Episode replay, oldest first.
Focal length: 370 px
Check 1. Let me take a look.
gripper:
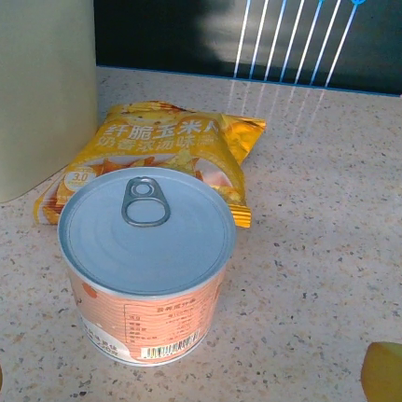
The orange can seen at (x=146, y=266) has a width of 68 mm.
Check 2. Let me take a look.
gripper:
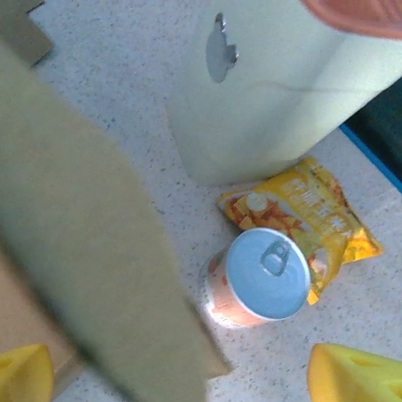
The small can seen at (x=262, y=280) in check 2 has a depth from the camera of 286 mm.
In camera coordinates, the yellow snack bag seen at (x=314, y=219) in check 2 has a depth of 360 mm.
